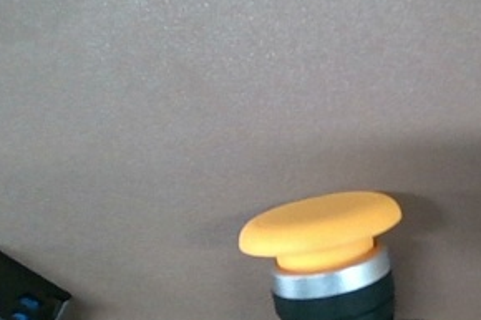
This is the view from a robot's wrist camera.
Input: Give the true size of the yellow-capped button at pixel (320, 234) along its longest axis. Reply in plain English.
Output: In real life, the yellow-capped button at pixel (320, 234) is about 3.8 centimeters long.
